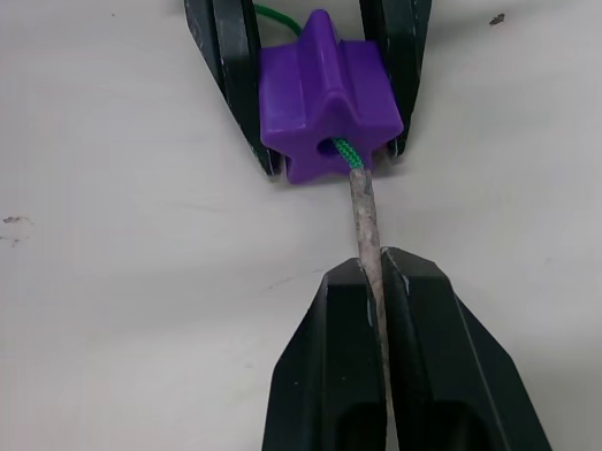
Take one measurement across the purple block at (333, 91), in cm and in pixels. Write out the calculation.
Real span ≈ 3.6 cm
Edge pixels: (260, 117), (385, 74)
Span in the image = √((385 - 260)² + (117 - 74)²) = 132 px
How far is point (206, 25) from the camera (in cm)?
11.5
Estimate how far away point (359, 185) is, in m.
0.103
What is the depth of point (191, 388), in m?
0.102
